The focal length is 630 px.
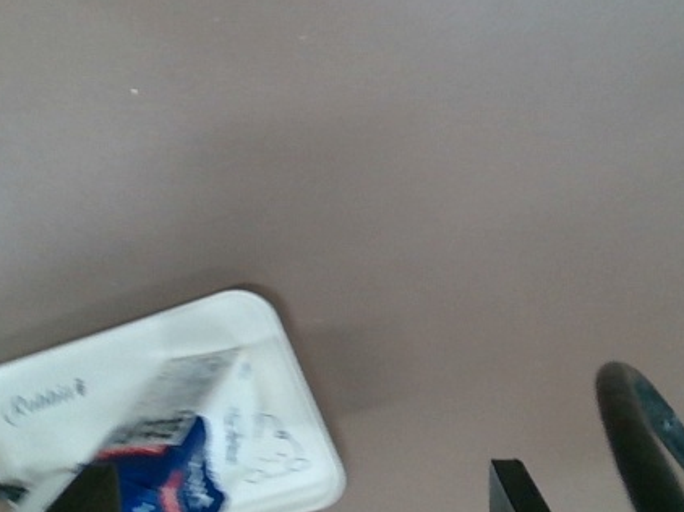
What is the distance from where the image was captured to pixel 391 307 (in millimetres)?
516

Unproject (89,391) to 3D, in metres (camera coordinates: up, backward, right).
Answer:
(-0.118, -0.549, -0.220)

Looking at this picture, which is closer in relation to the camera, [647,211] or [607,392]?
[607,392]

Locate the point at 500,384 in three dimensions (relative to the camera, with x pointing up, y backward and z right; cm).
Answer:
(-10.9, -53.1, 13.4)

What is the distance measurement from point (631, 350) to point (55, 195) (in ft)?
1.591

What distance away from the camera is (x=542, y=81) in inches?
17.83

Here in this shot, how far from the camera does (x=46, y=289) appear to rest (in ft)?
1.733

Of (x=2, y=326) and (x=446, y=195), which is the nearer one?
(x=446, y=195)

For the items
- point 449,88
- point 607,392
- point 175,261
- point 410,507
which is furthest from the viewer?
point 410,507

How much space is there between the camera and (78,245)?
1.687 feet

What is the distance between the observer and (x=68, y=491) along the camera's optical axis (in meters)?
0.133

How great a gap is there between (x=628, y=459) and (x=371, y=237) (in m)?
0.386

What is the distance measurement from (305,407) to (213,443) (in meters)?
0.120

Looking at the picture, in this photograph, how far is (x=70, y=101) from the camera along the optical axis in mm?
478

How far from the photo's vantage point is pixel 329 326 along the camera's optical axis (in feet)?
1.720

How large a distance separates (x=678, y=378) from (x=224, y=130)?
42.2 centimetres

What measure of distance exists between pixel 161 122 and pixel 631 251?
1.243 feet

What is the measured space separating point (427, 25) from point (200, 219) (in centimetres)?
22.8

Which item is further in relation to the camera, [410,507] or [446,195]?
[410,507]

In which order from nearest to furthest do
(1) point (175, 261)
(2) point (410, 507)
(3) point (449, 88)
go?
(3) point (449, 88), (1) point (175, 261), (2) point (410, 507)

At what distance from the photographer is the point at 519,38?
445mm

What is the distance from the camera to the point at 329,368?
1.759 ft

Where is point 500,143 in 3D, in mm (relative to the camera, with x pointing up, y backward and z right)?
(85, -469, 119)
